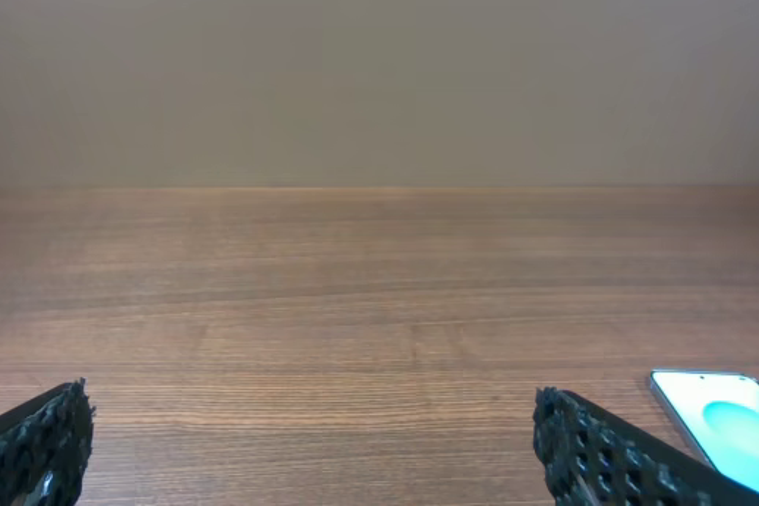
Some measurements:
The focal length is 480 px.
The phone is located 33.5cm from the end effector's fingertips.
